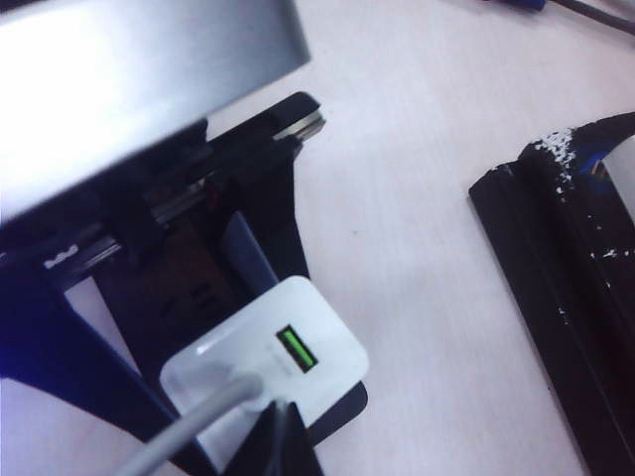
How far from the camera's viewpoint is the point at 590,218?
0.599 feet

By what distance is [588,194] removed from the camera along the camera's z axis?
0.186 m

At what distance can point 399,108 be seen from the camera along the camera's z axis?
255 millimetres

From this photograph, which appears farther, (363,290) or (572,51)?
(572,51)

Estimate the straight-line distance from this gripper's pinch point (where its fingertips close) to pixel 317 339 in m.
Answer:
0.024

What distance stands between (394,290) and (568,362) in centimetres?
8.0

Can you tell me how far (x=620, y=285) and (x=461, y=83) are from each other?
0.467ft

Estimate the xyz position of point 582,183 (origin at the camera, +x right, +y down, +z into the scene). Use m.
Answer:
(0.107, -0.022, 0.187)

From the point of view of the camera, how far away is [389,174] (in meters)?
0.241

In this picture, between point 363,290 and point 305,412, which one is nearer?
point 305,412

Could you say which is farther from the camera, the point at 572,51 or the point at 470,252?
the point at 572,51

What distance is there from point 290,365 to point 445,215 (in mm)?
148

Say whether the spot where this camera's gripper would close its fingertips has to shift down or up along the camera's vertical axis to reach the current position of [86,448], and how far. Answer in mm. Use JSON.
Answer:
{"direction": "down", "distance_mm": 54}

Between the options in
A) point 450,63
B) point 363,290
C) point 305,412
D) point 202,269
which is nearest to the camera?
point 305,412

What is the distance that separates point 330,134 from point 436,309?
10.9 cm

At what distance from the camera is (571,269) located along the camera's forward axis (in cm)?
19.0

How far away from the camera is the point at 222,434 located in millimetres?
104

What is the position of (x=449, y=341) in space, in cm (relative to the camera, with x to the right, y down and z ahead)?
(6.0, 5.0, 21.3)

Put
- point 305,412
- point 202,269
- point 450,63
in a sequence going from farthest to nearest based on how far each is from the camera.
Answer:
point 450,63, point 202,269, point 305,412

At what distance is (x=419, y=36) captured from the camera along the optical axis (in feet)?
0.894

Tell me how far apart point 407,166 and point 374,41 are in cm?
8.5

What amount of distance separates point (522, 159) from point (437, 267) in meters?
0.064

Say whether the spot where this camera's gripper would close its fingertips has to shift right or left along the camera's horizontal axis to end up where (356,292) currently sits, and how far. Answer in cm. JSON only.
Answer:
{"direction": "right", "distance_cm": 2.5}

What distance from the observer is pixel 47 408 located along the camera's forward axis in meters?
0.200

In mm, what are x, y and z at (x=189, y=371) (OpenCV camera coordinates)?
(-32, 32, 108)

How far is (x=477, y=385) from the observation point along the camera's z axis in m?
0.207

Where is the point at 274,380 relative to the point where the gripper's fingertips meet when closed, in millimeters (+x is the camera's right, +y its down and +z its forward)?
(-3, -2, 14)
